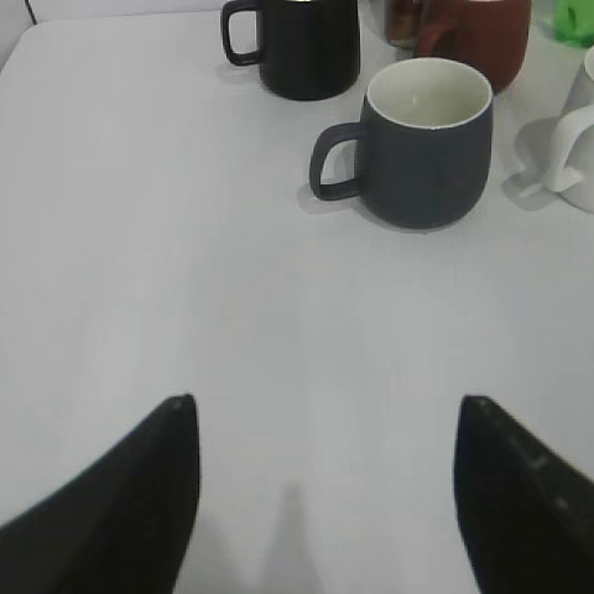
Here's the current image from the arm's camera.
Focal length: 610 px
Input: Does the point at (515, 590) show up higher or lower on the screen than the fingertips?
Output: lower
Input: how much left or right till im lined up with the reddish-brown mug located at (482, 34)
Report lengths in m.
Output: right: 0.125 m
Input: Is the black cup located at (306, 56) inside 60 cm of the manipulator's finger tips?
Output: yes
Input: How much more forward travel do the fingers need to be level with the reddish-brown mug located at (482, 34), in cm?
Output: 40.2 cm
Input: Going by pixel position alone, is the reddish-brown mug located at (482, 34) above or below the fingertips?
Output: above
